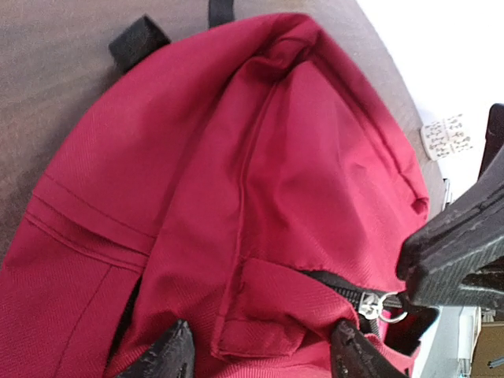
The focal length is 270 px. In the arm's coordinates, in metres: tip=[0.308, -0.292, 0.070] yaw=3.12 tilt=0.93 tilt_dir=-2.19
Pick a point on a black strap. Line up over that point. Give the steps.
Black strap: at (221, 12)
Going straight down, the gripper lands at: (261, 334)
Error right in the image ≈ -0.006 m
Error up in the image ≈ 0.247 m
Image right, in the arm's axes = (cos(yaw), sin(yaw)) = (cos(3.12), sin(3.12)) = (-1.000, 0.022)
Image up, in the arm's axes = (-sin(yaw), cos(yaw)) = (-0.022, -1.000)
Move = error right · image right + error up · image up = -0.006 · (-1.000, 0.022) + 0.247 · (-0.022, -1.000) = (0.001, -0.247) m
Goal = tip + move = (0.308, -0.292) + (0.001, -0.247) = (0.309, -0.539) m
Length of the move = √(0.001² + (-0.247)²) = 0.247 m
Lined up to begin with (within 0.02 m)? 0.247 ≥ 0.02, so no
